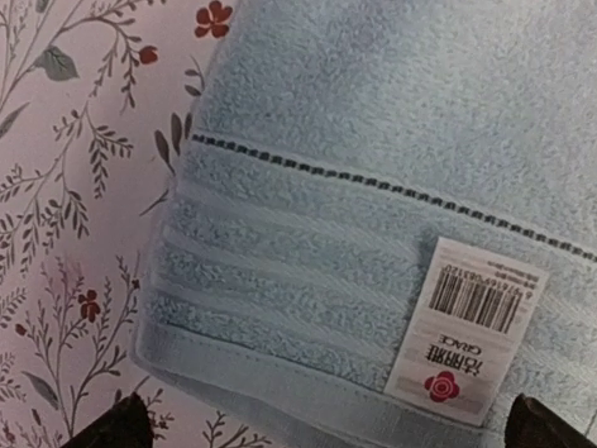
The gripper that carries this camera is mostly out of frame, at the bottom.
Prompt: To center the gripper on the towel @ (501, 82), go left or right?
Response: The towel lies to the gripper's right.

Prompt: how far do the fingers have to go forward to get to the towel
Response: In the gripper's forward direction, the gap from the tips to the towel measures 2.3 in.

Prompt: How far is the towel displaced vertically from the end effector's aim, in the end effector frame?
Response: Looking through the wrist camera, the vertical separation between the gripper's forward line and the towel is 2.8 in up.

